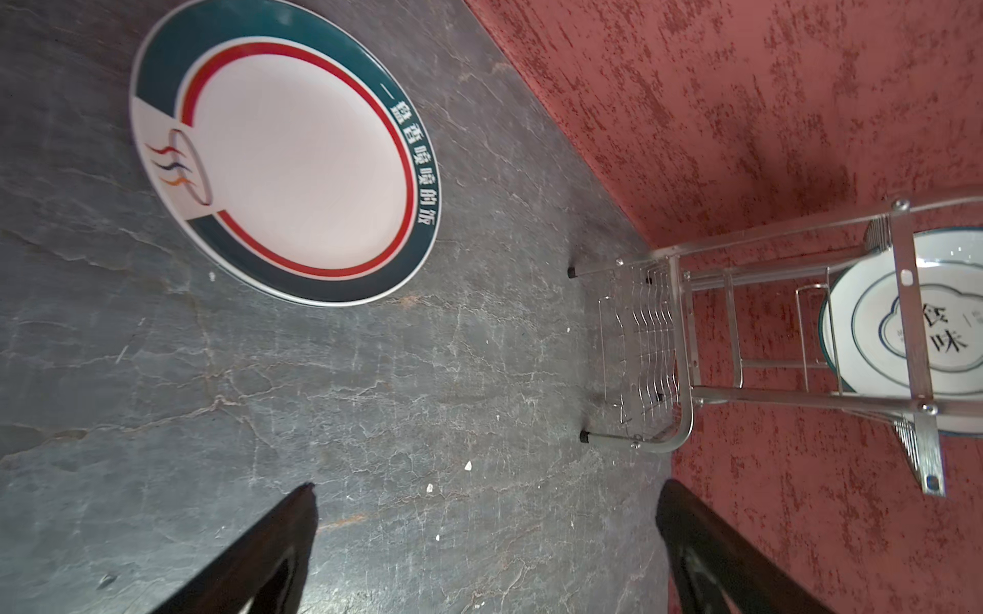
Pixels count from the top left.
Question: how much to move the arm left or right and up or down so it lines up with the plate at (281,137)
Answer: 14.7 centimeters left, 7.7 centimeters up

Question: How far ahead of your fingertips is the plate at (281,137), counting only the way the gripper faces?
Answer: 20.9 centimeters

